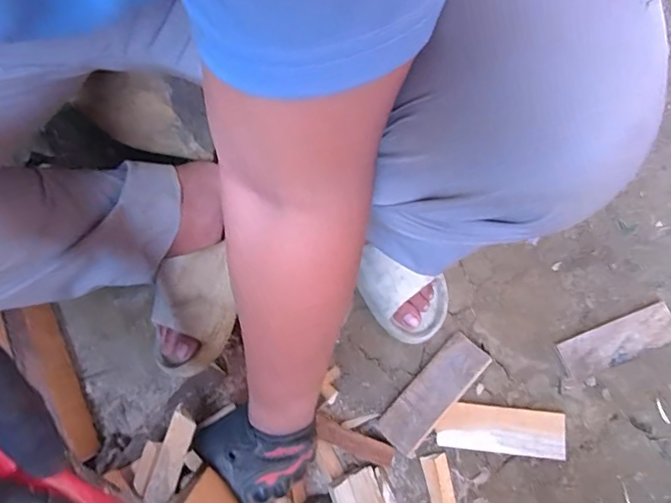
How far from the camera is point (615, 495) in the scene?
0.609m

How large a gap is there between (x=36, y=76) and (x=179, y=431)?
1.365ft

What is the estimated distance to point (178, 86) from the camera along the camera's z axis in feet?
1.980

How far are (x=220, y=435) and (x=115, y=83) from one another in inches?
17.51

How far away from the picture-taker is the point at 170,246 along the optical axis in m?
0.598

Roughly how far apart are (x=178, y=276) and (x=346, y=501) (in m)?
0.362

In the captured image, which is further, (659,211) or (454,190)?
(659,211)

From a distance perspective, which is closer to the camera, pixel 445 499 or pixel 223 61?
pixel 223 61

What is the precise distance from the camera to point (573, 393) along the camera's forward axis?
0.635 meters

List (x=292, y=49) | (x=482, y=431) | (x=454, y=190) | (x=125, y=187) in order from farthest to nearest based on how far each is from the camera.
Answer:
(x=482, y=431)
(x=125, y=187)
(x=454, y=190)
(x=292, y=49)

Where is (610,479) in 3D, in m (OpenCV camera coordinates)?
(0.387, 0.320, 0.616)

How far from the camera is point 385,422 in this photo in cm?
62.6

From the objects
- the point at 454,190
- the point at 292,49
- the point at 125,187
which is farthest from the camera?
the point at 125,187

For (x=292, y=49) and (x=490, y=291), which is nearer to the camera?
(x=292, y=49)

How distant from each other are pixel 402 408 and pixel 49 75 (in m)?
0.544

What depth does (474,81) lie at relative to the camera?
20.3 cm

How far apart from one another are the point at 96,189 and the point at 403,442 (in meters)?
0.493

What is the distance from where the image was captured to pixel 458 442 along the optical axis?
0.620 meters

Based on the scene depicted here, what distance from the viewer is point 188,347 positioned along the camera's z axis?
60.2 cm

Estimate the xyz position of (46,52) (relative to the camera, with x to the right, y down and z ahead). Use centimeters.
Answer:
(-23.9, -16.6, 40.0)

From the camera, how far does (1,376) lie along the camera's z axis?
10.47 inches

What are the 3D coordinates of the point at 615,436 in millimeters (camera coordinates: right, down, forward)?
(401, 265, 626)

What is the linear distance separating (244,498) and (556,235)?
1.802 feet
